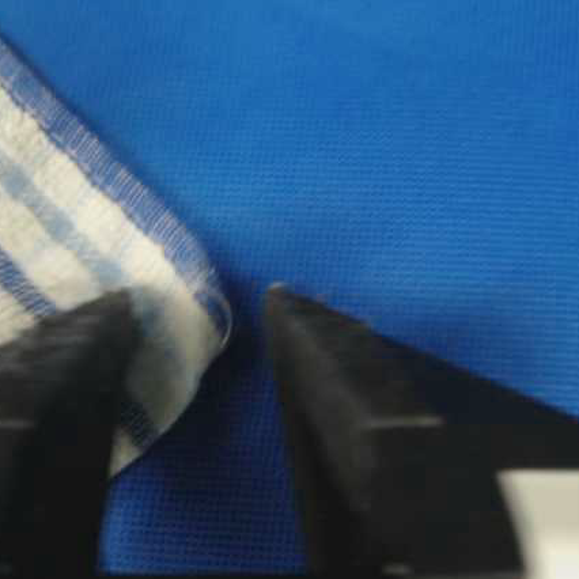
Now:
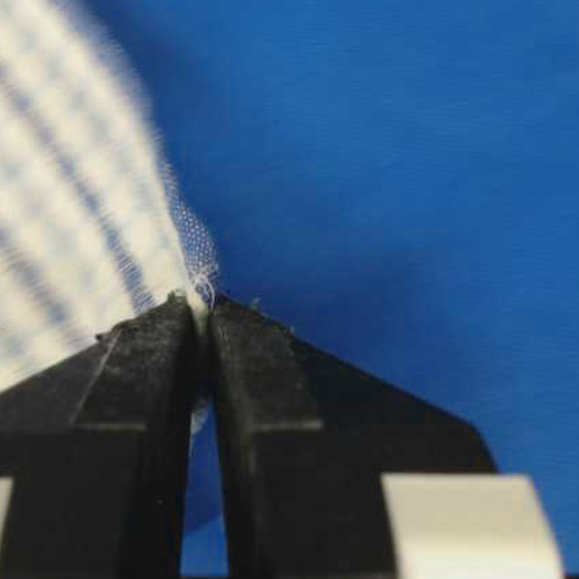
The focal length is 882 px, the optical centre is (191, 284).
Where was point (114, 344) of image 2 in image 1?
on the gripper
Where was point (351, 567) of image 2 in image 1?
on the gripper
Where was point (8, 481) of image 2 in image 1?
on the gripper
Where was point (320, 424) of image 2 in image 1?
on the gripper
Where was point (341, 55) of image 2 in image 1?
out of view
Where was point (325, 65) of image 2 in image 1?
out of view
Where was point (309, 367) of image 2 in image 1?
on the gripper
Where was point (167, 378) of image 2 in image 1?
on the gripper
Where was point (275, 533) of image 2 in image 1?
on the gripper
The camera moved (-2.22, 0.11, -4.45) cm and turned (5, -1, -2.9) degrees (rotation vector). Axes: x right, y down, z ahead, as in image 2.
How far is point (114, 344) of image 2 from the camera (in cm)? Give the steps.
Same point in image 1: it moves with the camera, so can't triangulate
Depth: about 12.2 cm
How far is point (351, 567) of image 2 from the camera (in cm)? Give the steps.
Same point in image 1: it moves with the camera, so can't triangulate
Depth: about 7.5 cm
